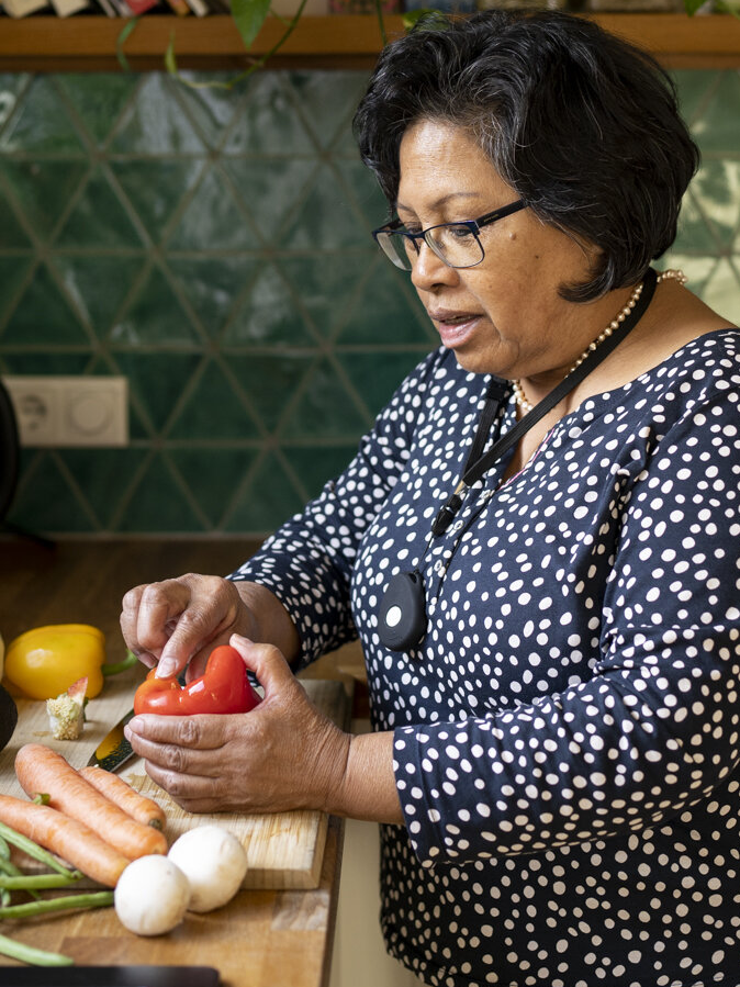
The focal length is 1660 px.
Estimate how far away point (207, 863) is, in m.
1.182
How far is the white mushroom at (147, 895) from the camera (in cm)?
114.0
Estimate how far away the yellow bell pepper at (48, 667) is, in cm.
164.1
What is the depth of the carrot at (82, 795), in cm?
128.5
